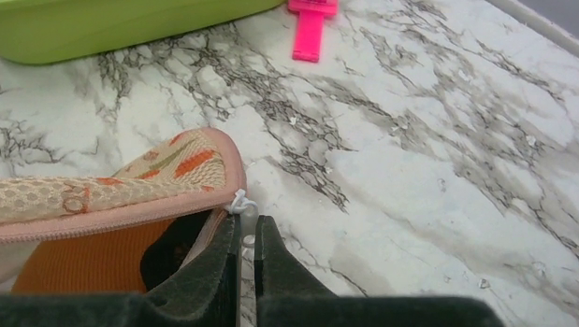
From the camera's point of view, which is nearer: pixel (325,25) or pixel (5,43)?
Pixel (5,43).
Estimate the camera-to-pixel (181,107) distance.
33.7 centimeters.
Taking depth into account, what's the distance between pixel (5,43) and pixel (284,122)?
23.4 centimeters.
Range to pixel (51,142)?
30.3 centimeters.
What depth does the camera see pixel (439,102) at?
37.2 centimeters.
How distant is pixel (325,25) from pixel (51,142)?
27.9 centimeters.
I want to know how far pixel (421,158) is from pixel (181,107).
20.1 centimeters.
